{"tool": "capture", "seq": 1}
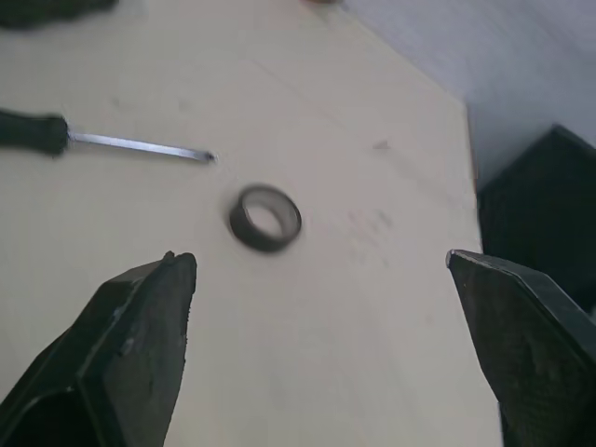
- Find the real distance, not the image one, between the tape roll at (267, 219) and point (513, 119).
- 773 mm
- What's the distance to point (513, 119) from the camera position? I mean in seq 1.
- 804 mm
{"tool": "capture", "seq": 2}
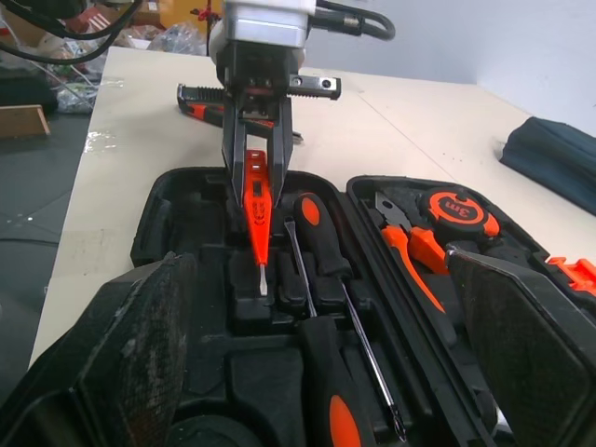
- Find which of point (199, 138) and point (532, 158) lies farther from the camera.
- point (532, 158)
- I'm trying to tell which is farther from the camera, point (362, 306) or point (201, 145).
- point (201, 145)
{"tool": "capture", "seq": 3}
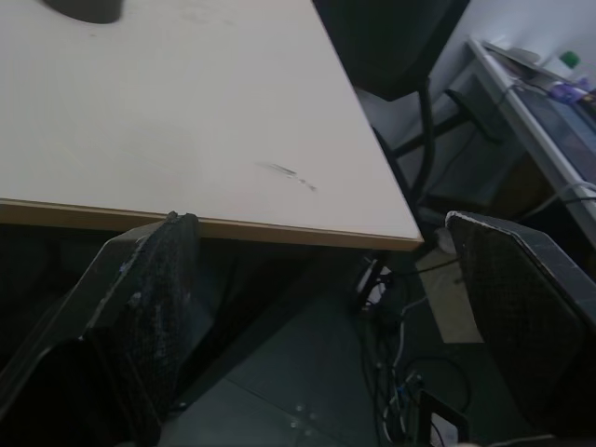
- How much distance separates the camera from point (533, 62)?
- 983 mm
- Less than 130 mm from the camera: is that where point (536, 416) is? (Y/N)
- Y
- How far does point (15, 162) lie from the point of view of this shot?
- 183 mm
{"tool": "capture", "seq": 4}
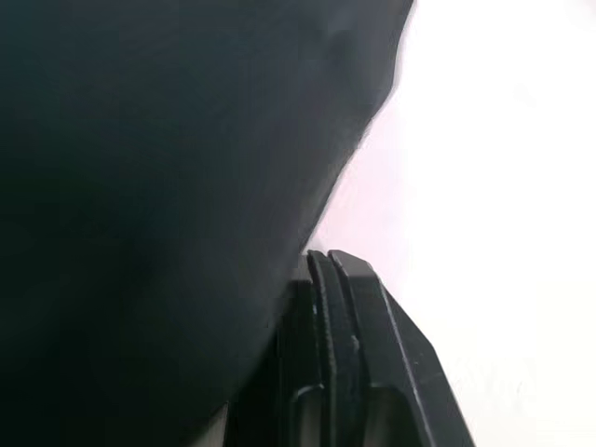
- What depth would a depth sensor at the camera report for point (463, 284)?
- 120 mm
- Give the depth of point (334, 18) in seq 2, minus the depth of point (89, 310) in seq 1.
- 134 mm
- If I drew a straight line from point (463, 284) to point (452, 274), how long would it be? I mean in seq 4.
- 5 mm
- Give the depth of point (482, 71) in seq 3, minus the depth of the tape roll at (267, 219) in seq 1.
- 709 mm
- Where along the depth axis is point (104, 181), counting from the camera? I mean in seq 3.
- 200 mm
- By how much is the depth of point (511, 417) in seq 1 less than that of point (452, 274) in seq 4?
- 47 mm
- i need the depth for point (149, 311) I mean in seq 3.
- 67 mm
